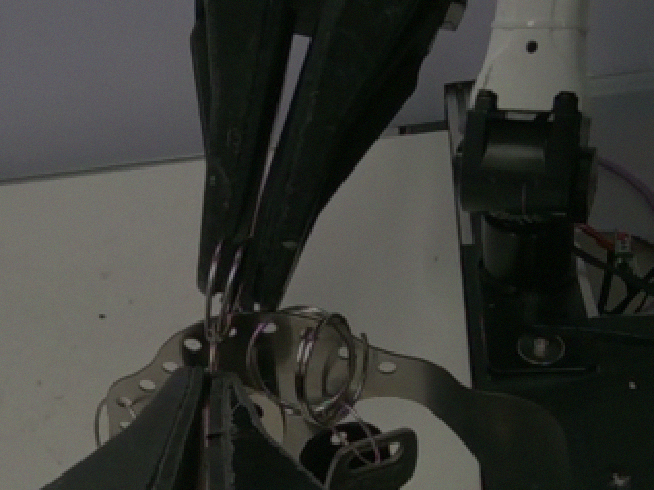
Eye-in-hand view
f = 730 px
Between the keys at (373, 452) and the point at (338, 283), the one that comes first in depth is the keys at (373, 452).
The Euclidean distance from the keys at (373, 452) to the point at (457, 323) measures 15.5 inches.
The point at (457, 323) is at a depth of 21.8 inches.
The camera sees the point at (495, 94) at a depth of 18.6 inches.
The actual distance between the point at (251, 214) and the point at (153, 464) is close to 2.7 inches.
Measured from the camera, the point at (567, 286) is 21.5 inches away.
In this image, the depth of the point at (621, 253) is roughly 22.9 inches.
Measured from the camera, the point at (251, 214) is 5.8 inches away.
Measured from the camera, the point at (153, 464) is 3.5 inches away.
